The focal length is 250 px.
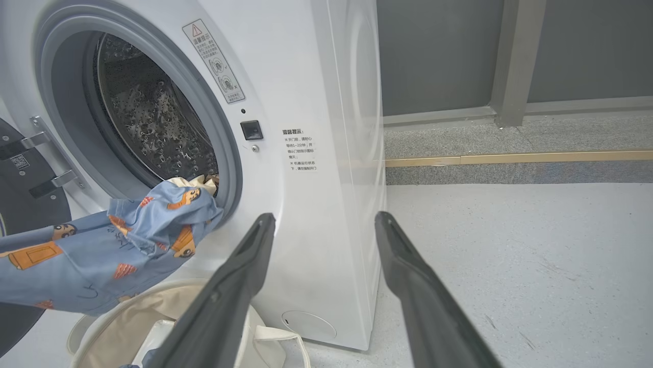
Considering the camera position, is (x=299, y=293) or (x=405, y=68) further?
(x=405, y=68)

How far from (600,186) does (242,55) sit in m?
1.13

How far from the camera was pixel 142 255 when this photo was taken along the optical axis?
294 millimetres

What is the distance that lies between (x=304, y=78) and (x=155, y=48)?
0.17 metres

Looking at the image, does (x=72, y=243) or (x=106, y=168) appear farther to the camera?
(x=106, y=168)

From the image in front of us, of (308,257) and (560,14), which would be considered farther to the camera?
(560,14)

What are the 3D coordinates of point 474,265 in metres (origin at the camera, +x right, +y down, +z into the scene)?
(0.386, 0.214, 0.639)

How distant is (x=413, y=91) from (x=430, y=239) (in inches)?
26.21

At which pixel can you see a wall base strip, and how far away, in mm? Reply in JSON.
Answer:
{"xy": [509, 158], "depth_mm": 836}

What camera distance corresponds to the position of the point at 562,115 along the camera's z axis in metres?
0.97

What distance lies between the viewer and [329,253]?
0.34 m

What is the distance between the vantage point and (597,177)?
78.0cm

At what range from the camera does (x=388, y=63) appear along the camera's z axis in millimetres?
1048

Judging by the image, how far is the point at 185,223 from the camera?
32.9 cm

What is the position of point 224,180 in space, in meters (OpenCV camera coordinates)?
(-0.138, -0.002, 0.343)

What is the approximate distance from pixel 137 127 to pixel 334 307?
0.50 m

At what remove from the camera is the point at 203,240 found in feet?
1.48

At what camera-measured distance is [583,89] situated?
91.8cm
